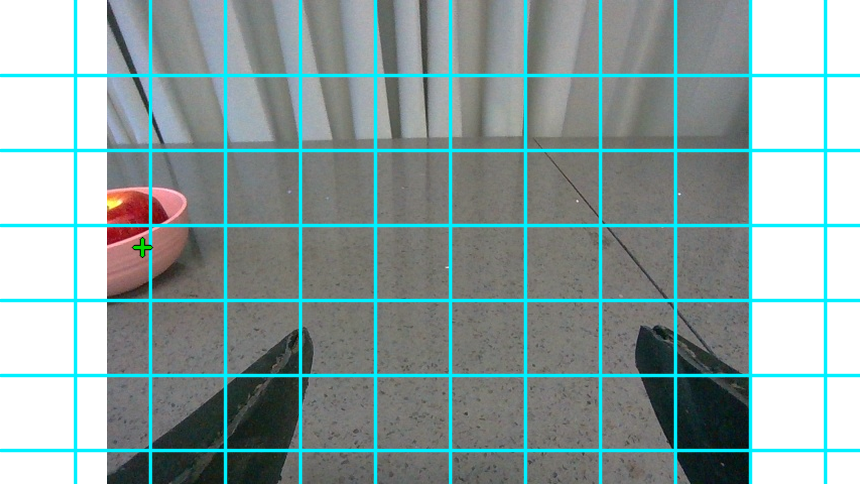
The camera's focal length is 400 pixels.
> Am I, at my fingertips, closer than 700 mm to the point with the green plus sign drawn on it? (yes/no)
yes
